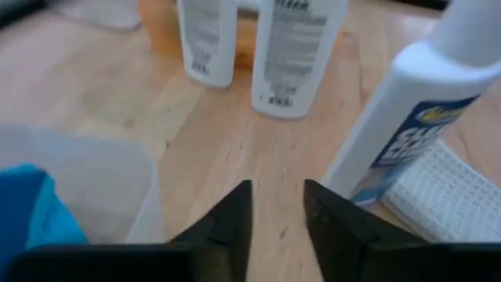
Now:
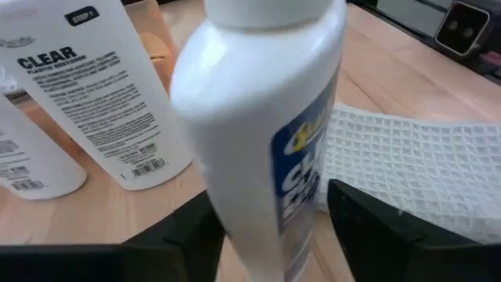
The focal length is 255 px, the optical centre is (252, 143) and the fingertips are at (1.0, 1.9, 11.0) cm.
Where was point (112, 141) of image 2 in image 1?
[277, 71]
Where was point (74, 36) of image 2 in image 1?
out of view
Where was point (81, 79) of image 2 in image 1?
[296, 23]
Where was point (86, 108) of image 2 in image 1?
[282, 43]
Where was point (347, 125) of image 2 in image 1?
[438, 160]
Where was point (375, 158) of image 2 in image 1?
[446, 193]
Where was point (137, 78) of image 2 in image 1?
[323, 42]
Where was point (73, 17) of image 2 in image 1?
out of view
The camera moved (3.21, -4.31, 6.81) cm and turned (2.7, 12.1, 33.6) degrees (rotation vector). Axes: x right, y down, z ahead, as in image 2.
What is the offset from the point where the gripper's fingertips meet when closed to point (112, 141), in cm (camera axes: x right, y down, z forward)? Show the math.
In image 1: (277, 71)
Lens distortion: small
With the camera's turn undone = (277, 71) rotated by (-2.7, -12.1, -33.6) degrees = (185, 96)
Parallax in x = 185 − 112 = 73 px
Pixels from centre = 185 − 252 = -67 px
Depth = (focal length × move right − pixels from centre × move ahead) ÷ parallax = (255 × 3.21 − (-67) × 6.81) ÷ 73 = (818.55 − (-456.27)) ÷ 73 = 1274.82 ÷ 73 = 17.5 cm
Right of the camera = (x − centre x) × depth ÷ focal length = (112 − 252) × 17.5 ÷ 255 = -9.6 cm
Down from the camera = (y − centre y) × depth ÷ focal length = (141 − 143) × 17.5 ÷ 255 = -0.1 cm
From the fingertips = (right, down, depth) − fingertips = (-9.6, -0.1, 17.5) − (1.0, 1.9, 11.0) = (-10.6, -2.0, 6.5) cm
Between the fingers? no
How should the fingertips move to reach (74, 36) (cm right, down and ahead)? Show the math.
In image 1: out of view, so can't triangulate
Depth ≈ 12.5 cm
Right of the camera ≈ -8.9 cm
Down from the camera ≈ -5.3 cm
From the fingertips = (right, down, depth) − fingertips = (-8.9, -5.3, 12.5) − (1.0, 1.9, 11.0) = (-9.9, -7.2, 1.5) cm
Between the fingers? no
